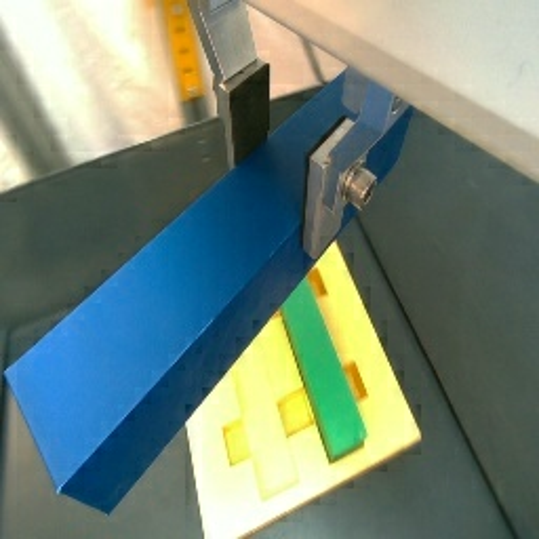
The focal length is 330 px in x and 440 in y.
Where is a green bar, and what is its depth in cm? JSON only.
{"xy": [342, 426], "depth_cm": 32.0}
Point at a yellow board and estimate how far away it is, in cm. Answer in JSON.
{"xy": [257, 449], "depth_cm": 34.1}
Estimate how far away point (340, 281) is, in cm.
41.6
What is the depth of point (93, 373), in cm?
10.9
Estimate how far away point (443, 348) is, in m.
0.41
